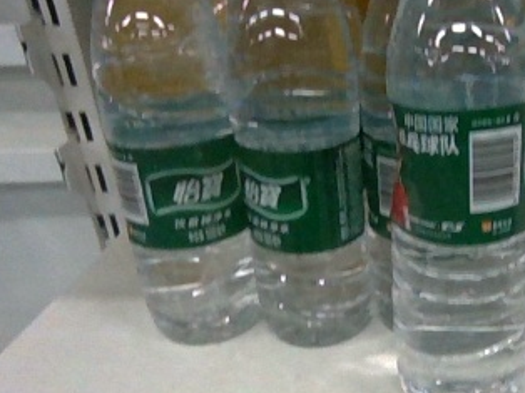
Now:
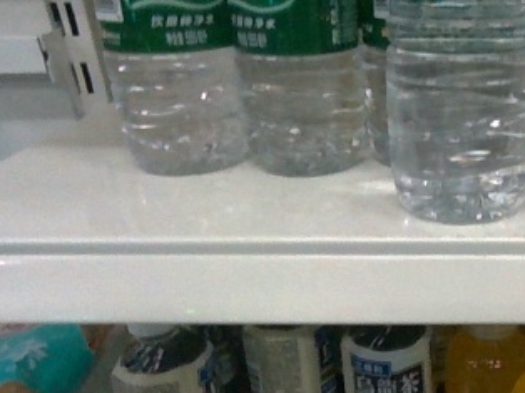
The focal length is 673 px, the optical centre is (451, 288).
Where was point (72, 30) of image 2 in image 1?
[87, 136]
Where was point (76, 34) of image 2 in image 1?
[90, 139]
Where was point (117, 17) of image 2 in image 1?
[144, 221]
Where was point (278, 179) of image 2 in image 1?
[292, 350]
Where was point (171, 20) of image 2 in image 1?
[192, 221]
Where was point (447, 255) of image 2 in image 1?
out of view
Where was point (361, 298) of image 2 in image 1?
out of view
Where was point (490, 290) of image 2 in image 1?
out of view
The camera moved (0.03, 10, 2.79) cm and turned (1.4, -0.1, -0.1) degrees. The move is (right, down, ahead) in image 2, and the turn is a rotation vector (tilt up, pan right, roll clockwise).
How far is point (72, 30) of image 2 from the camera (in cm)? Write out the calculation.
Same point in image 1: (87, 136)
Lens distortion: small
Without the rotation = (87, 136) rotated by (-1.4, 0.1, 0.1) degrees = (91, 153)
Parallax in y = 153 - 30 = 123 px
Pixels from centre = 153 - 288 = -135 px
Depth = (focal length · move down - pixels from centre · move ahead) / parallax = (673 · 10 - (-135) · 2.79) / 123 = (6730 - (-376.65)) / 123 = 7106.65 / 123 = 57.8 cm
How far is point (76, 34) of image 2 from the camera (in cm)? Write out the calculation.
Same point in image 1: (90, 139)
Lens distortion: small
Without the rotation = (90, 139) rotated by (-1.4, 0.1, 0.1) degrees = (94, 156)
Parallax in y = 156 - 34 = 122 px
Pixels from centre = 156 - 288 = -132 px
Depth = (focal length · move down - pixels from centre · move ahead) / parallax = (673 · 10 - (-132) · 2.79) / 122 = (6730 - (-368.28)) / 122 = 7098.28 / 122 = 58.2 cm
